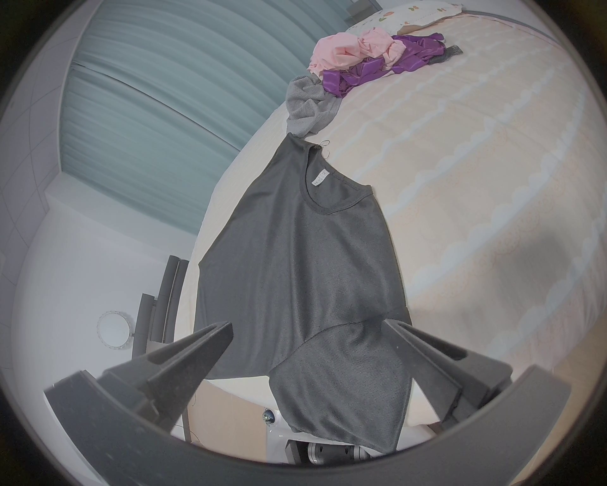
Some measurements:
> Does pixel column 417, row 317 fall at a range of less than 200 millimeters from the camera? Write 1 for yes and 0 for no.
1
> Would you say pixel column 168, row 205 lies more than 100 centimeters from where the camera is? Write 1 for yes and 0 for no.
1
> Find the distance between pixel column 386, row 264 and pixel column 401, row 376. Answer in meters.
Best guess: 0.095 meters.
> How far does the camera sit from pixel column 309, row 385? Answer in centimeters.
13.6 centimeters or so.
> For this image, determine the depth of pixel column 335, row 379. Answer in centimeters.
12.3 centimeters or so.
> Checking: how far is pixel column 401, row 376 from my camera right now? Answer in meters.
0.091 meters or so.
